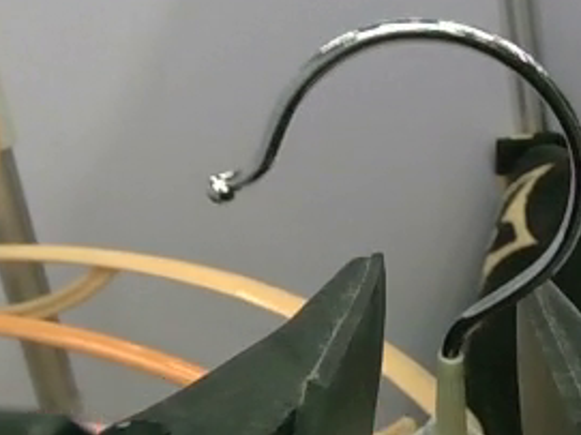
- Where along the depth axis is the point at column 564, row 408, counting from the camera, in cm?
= 8
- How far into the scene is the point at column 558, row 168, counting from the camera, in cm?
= 77
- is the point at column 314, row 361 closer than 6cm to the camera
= no
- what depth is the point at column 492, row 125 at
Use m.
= 0.85
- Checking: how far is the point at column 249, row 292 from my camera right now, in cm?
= 36
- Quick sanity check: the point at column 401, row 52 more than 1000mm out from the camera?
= no
